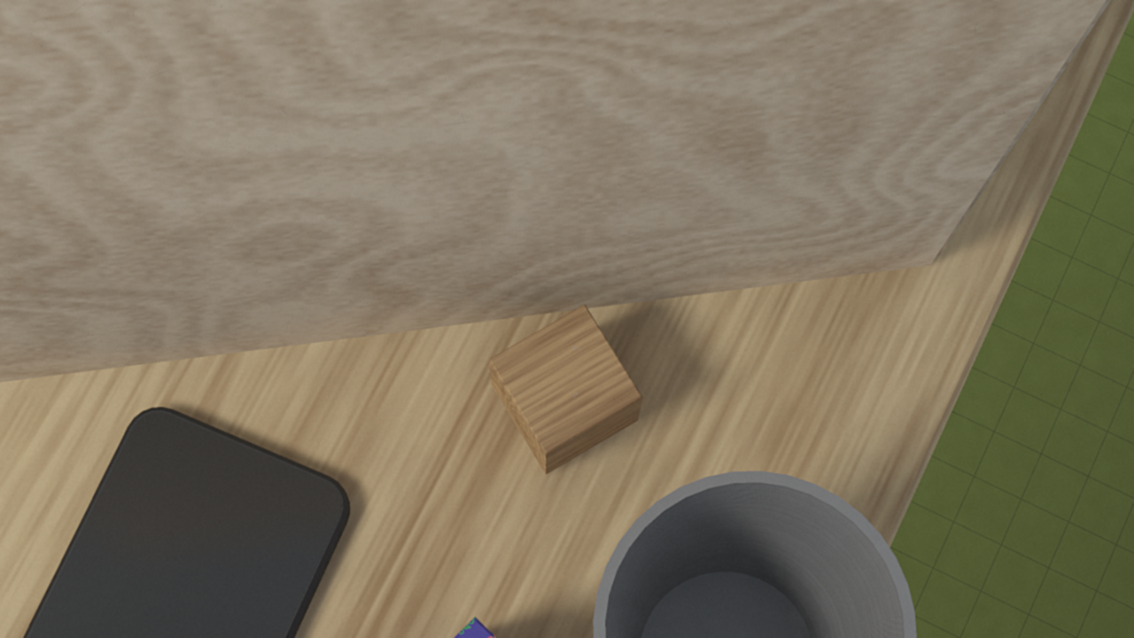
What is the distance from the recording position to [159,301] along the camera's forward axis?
531mm

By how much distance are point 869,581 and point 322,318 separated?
0.18m

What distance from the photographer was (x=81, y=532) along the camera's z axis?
0.57 metres

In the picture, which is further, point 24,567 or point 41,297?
point 24,567

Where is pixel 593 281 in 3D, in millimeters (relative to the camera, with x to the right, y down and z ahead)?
(8, -11, 569)

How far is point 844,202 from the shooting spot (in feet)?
1.73

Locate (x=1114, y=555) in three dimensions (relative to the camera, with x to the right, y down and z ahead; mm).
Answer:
(361, 156, 1285)

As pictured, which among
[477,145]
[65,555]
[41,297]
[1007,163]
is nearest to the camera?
[477,145]

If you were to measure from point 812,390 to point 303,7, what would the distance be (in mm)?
271

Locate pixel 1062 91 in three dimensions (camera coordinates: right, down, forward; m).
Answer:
(0.157, -0.072, 0.618)

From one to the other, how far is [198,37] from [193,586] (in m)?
0.24

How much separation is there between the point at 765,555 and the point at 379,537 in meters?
0.12

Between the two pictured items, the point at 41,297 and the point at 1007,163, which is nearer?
the point at 41,297

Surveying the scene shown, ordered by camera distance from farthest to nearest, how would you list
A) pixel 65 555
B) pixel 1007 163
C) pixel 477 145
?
pixel 1007 163
pixel 65 555
pixel 477 145

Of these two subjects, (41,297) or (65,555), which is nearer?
(41,297)

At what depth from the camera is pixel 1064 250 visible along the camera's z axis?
4.396ft

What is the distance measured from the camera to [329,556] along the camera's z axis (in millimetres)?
570

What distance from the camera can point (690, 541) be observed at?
537 millimetres

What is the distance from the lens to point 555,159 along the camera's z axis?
0.46 m

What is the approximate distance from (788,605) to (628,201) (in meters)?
0.14

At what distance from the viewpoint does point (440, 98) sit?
417 mm

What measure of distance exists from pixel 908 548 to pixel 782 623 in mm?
736

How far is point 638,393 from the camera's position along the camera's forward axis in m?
0.56
